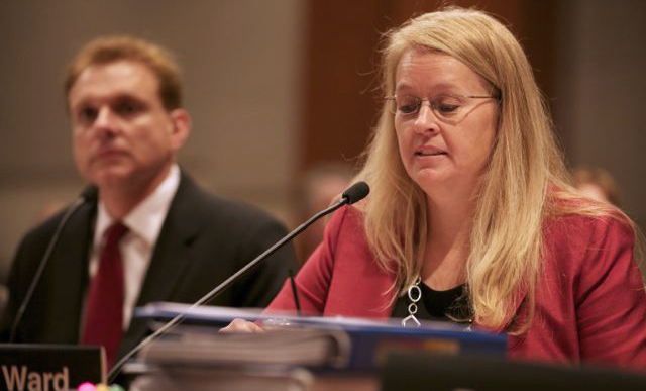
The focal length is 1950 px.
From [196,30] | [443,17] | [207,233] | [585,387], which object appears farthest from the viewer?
[196,30]

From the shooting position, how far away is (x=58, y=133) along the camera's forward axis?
15852mm

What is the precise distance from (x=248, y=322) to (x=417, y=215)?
1.22 metres

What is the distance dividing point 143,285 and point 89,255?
1.83ft

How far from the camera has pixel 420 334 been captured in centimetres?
278

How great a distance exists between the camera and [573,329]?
4.22 metres

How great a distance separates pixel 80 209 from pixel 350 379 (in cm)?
468

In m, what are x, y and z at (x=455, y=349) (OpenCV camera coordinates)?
(0.19, 0.22, 2.80)

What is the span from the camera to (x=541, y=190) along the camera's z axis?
4.54 metres

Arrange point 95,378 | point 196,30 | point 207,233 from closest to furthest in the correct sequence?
point 95,378 < point 207,233 < point 196,30

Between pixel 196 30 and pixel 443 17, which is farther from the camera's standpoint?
pixel 196 30

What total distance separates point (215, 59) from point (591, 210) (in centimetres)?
1040

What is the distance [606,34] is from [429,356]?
8.92 m

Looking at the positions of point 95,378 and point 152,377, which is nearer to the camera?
point 152,377

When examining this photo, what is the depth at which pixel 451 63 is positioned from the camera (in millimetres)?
4531

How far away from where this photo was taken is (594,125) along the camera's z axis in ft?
37.0

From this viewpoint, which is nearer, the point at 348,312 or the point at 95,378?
the point at 95,378

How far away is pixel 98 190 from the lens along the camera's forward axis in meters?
7.09

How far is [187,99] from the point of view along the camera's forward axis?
14.8 m

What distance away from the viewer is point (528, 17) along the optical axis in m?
11.1

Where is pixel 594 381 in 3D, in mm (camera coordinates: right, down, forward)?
(349, 239, 2508)

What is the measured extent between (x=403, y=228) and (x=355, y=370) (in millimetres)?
2242

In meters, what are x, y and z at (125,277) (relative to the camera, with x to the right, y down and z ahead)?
(-0.69, 0.29, 6.81)
